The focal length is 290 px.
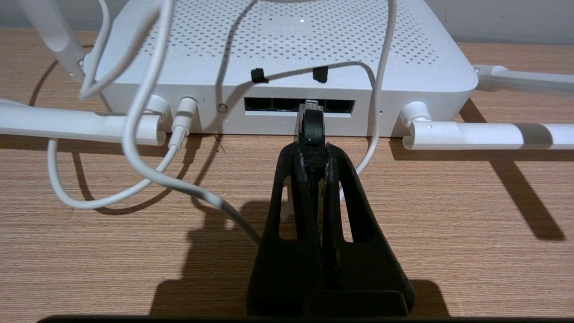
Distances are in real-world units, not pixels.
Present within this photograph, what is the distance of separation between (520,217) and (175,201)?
170mm

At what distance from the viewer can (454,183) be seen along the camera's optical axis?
156 millimetres

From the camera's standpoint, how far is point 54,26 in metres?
0.15

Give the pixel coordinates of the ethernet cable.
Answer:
(311,121)

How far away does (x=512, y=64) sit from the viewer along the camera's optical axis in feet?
0.79

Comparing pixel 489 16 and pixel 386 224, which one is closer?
pixel 386 224

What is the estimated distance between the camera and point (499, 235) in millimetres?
136

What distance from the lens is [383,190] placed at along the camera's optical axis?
6.03 inches

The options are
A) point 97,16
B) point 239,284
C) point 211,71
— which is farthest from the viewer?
point 97,16

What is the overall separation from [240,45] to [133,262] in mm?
126

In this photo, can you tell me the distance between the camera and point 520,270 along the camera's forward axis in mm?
126

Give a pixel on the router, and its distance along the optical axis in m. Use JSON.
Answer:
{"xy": [287, 58], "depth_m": 0.162}

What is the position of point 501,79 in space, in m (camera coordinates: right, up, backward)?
(0.117, 0.046, -0.158)

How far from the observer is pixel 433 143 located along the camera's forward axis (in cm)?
14.3

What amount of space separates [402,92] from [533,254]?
0.314 ft

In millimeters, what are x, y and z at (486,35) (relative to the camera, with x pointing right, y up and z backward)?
(187, 121, -272)

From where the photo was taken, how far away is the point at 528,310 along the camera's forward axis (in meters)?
0.12

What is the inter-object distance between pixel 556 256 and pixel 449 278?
5.4 centimetres

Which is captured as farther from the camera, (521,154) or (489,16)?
(489,16)
